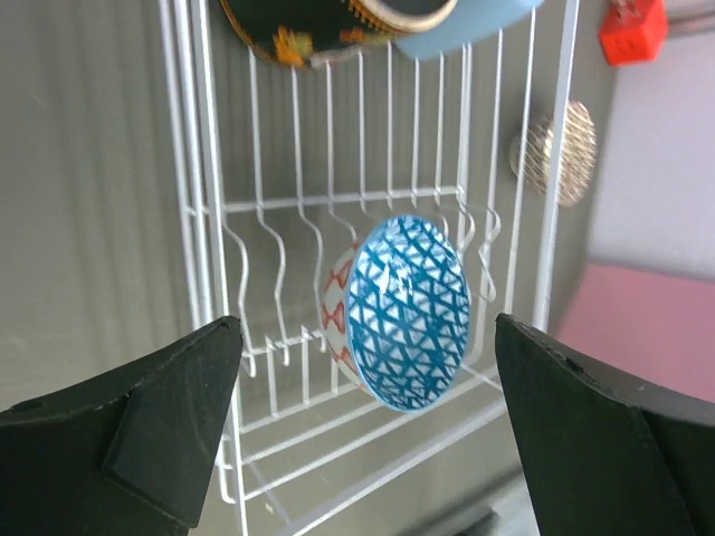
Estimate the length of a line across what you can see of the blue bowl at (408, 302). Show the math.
Actual span ≈ 11.8 cm
Edge pixels: (408, 216), (408, 411)
Span in pixels = 411 − 216 = 195 px
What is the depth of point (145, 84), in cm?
26.0
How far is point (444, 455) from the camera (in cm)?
56.4
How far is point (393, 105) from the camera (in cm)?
38.0
